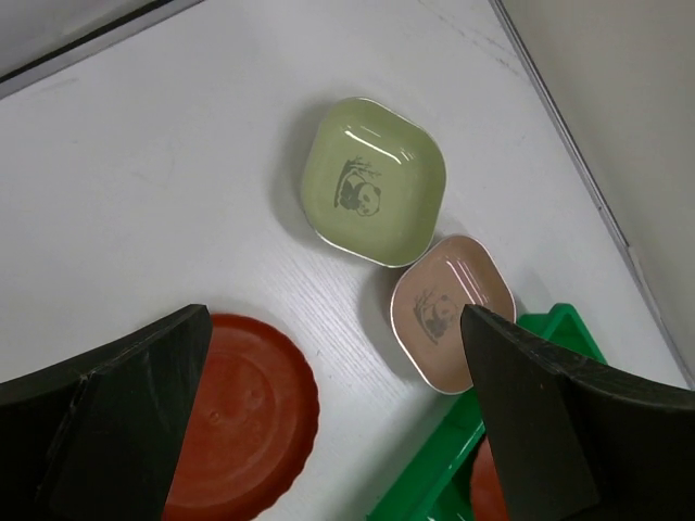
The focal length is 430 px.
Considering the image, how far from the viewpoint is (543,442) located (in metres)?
0.090

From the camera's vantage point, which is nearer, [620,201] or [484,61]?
[484,61]

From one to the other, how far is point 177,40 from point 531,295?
1.528 feet

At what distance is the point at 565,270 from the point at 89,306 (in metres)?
0.536

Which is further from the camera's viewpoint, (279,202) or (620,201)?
(620,201)

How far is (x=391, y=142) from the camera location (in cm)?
42.5

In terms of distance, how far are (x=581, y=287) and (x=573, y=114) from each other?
0.233 metres

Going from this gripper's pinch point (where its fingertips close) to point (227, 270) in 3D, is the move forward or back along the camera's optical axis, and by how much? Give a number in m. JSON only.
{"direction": "forward", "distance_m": 0.210}

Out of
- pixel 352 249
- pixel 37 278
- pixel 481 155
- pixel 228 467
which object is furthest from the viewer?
pixel 481 155

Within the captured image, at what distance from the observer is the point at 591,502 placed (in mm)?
74

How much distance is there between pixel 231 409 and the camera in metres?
0.355

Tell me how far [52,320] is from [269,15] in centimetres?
31.5

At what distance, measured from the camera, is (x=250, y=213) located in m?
0.371

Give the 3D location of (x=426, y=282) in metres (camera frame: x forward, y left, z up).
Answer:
(0.450, -0.080, -0.017)

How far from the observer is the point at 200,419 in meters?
0.343

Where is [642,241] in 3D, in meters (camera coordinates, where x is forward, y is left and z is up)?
(0.619, -0.429, 0.037)

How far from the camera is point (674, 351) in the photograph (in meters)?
0.673

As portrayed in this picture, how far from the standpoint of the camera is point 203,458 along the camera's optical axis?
0.343m

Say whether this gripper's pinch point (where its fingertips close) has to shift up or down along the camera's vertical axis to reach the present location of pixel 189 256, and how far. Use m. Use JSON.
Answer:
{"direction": "up", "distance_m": 0.024}

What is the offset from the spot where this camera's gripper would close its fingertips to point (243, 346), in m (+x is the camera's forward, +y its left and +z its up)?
(0.211, 0.085, -0.052)

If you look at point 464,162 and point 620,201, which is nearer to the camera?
point 464,162

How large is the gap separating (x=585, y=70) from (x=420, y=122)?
0.240m

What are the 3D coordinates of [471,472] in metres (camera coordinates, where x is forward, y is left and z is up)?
(0.459, -0.132, -0.224)

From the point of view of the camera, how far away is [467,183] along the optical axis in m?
0.485

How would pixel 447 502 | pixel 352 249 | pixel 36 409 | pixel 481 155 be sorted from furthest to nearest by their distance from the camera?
1. pixel 481 155
2. pixel 447 502
3. pixel 352 249
4. pixel 36 409

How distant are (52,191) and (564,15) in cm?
56.3

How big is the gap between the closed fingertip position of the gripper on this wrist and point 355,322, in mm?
266
